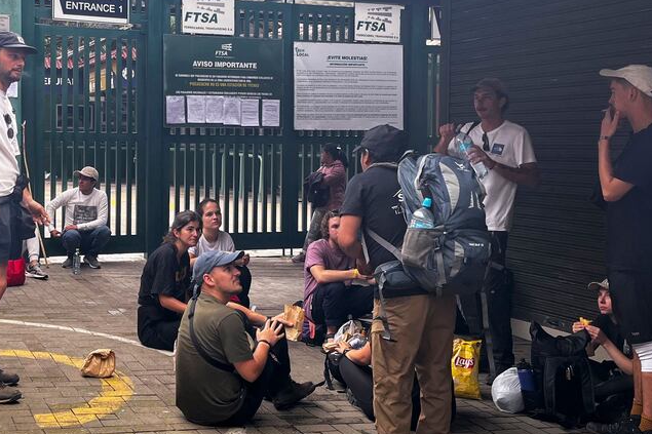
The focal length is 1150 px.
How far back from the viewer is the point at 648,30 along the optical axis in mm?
8196

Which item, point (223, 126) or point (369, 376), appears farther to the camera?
point (223, 126)

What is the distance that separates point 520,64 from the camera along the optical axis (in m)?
9.62

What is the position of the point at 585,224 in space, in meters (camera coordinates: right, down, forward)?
(2.02, 0.06, 8.92)

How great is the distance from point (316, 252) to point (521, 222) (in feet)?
5.86

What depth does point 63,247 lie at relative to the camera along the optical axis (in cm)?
1355

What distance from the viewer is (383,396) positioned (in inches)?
227

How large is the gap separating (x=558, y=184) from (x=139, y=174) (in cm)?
629

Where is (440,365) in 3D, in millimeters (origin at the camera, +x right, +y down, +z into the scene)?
(592, 767, 5898)

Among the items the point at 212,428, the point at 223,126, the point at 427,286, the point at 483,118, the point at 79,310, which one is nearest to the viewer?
the point at 427,286

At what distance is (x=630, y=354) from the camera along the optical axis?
23.7ft

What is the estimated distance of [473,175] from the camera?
5868 millimetres

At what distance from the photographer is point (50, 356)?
8456mm

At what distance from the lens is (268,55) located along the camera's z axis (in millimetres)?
14319

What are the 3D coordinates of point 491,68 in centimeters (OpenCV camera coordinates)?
(144, -130, 999)

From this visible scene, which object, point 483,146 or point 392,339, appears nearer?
point 392,339

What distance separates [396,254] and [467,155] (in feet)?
9.05

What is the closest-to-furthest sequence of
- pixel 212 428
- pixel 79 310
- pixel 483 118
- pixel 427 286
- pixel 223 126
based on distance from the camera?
pixel 427 286 → pixel 212 428 → pixel 483 118 → pixel 79 310 → pixel 223 126

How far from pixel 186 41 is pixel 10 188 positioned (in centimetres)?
688

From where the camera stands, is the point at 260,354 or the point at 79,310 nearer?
the point at 260,354

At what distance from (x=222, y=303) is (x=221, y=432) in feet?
2.47

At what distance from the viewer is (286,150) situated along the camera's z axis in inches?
575

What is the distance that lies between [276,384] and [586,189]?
315cm
